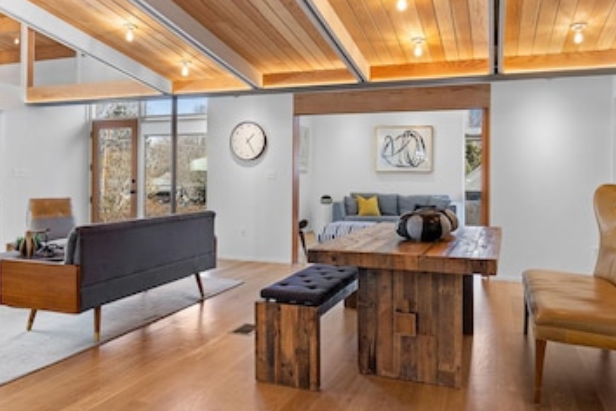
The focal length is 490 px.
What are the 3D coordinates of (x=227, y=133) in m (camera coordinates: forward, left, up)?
(6.81, 1.14, 1.04)

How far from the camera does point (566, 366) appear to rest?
122 inches

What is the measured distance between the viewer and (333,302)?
3.02m

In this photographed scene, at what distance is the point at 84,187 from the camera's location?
26.4ft

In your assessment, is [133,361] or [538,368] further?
[133,361]

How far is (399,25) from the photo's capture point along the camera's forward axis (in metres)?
4.12

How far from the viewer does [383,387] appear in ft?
9.04

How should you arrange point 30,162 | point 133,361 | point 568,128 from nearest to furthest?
point 133,361
point 568,128
point 30,162

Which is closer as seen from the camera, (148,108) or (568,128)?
(568,128)

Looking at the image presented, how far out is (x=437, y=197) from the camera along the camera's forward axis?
27.1 feet

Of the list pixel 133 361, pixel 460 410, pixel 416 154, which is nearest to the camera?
pixel 460 410

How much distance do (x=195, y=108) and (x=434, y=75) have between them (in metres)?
3.69

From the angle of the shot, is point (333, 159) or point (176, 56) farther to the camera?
point (333, 159)

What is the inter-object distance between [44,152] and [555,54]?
23.0 ft

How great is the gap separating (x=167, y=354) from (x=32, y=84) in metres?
5.69

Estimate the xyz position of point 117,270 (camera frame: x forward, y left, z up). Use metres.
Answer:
(3.55, 1.37, -0.46)

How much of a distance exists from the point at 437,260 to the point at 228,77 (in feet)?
14.2

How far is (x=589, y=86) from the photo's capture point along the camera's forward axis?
5.20m

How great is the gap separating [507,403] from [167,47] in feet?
14.7

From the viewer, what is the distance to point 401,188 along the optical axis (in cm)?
873

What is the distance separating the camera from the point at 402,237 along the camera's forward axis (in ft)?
10.5

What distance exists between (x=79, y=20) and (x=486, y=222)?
15.6ft

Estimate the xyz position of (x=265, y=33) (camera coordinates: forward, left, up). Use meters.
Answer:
(4.47, 0.40, 1.63)
